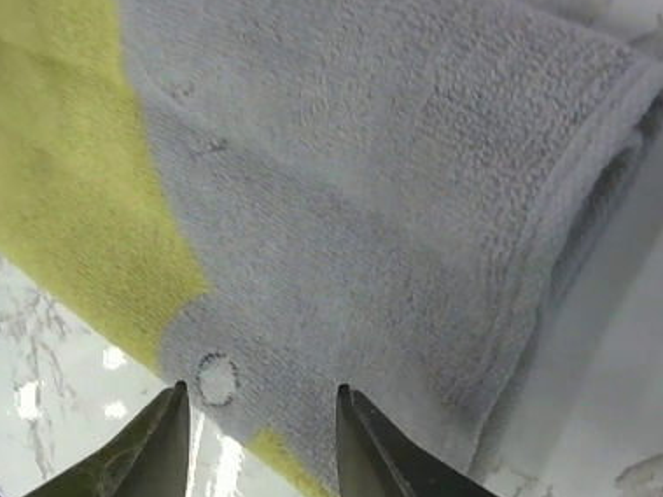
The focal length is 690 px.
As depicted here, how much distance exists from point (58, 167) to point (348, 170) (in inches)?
4.44

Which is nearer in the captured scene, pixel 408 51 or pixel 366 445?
pixel 366 445

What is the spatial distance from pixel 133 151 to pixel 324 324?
0.259ft

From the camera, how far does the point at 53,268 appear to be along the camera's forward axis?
0.227m

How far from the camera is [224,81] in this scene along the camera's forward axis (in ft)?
0.563

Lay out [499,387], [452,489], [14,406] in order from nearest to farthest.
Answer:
[452,489] < [499,387] < [14,406]

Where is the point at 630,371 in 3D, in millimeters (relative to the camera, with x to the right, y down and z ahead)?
(62, 26, 147)

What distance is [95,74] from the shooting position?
7.90 inches

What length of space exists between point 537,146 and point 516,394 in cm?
6.1

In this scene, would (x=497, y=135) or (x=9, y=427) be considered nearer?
(x=497, y=135)

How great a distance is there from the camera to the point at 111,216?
20.9 cm

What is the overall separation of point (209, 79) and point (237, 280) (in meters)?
0.052

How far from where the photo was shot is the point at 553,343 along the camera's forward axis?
0.510 feet

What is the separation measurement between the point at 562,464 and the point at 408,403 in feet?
0.124

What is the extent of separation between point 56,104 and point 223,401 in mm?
110

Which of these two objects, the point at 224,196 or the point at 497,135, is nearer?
the point at 497,135

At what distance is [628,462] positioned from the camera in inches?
5.89

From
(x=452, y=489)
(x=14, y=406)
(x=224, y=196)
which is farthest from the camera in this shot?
(x=14, y=406)

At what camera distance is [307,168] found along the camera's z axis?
165 millimetres

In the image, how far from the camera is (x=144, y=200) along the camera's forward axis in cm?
20.1

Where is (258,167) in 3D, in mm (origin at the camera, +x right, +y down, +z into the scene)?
(-19, -20, 174)

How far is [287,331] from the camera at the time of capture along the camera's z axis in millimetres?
177

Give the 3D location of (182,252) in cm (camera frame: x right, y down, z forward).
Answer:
(-4.3, 0.1, 19.5)
